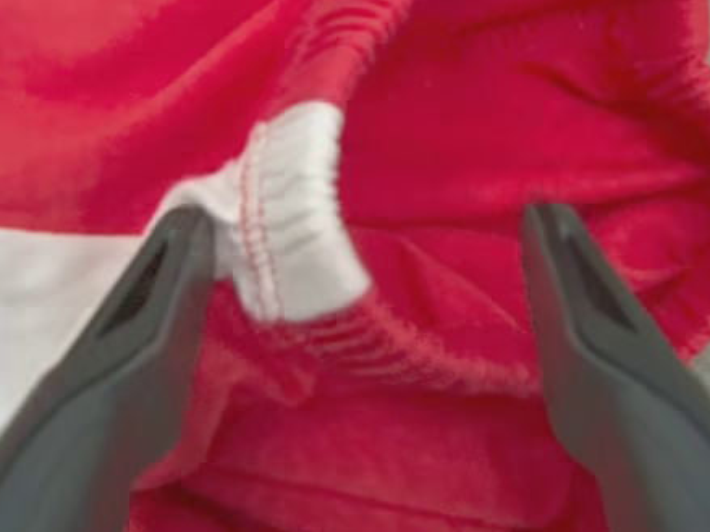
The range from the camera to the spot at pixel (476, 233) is 130 millimetres.
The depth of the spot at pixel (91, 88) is 113 millimetres.
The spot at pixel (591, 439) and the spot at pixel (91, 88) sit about 81 millimetres from each other.
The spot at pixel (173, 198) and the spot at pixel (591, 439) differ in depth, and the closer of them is the spot at pixel (591, 439).
